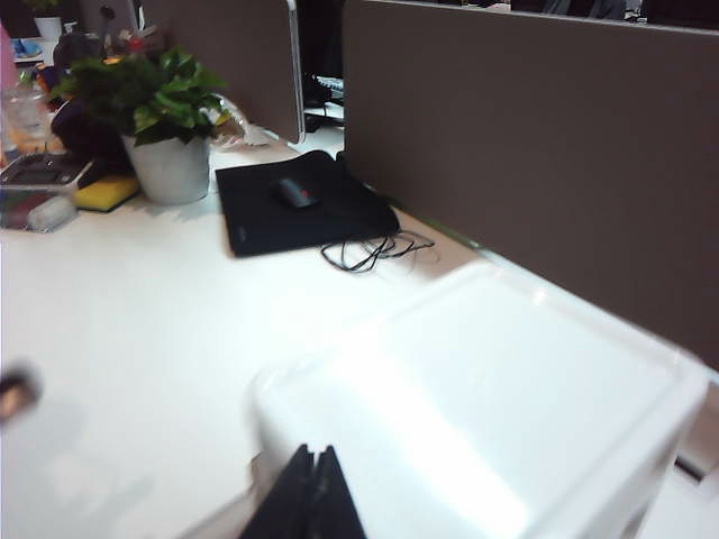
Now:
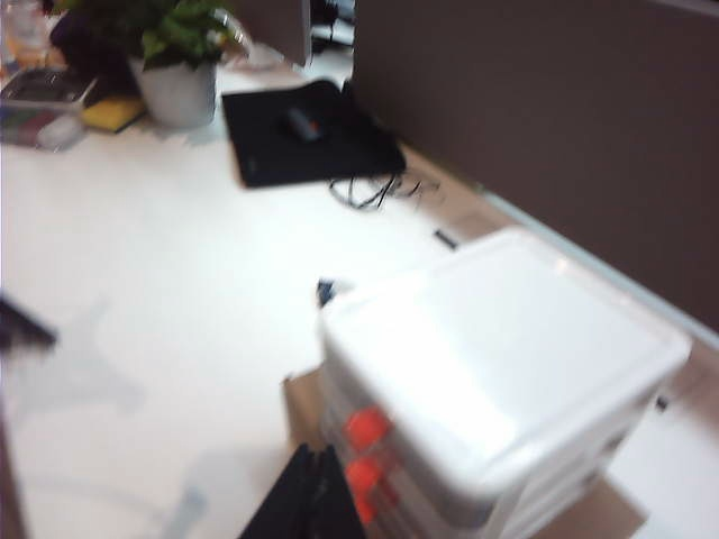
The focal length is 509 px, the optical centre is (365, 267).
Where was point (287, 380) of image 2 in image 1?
[257, 454]
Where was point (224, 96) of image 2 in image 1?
[217, 170]
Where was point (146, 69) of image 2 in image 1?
[138, 144]
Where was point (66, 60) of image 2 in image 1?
[65, 145]
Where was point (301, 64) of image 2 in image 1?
[295, 141]
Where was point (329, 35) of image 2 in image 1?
[323, 113]
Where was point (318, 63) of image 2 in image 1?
[312, 139]
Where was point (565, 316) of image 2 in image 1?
[558, 352]
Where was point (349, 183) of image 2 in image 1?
[341, 248]
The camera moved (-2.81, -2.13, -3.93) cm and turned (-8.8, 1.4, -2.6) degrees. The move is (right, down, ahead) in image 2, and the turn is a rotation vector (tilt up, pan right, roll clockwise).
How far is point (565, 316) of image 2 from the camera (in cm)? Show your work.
In image 1: (558, 352)
Lens distortion: small
Without the rotation = (558, 352) rotated by (8.8, -1.4, 2.6) degrees = (539, 281)
Parallax in y = 281 − 316 = -35 px
Pixels from centre = 281 − 267 = 14 px
Depth = (focal length × move down − pixels from centre × move ahead) / parallax = (509 × (-2.13) − 14 × (-3.93)) / (-35) = (-1084.17 − (-55.02)) / (-35) = -1029.15 / (-35) = 29.4 cm
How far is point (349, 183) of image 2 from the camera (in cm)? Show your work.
In image 1: (341, 248)
Lens distortion: small
Without the rotation = (341, 248) rotated by (8.8, -1.4, 2.6) degrees = (331, 167)
Parallax in x = 331 − 349 = -18 px
Pixels from centre = 331 − 365 = -34 px
Depth = (focal length × move right − pixels from centre × move ahead) / parallax = (509 × (-2.81) − (-34) × (-3.93)) / (-18) = (-1430.29 − 133.62) / (-18) = -1563.91 / (-18) = 86.9 cm
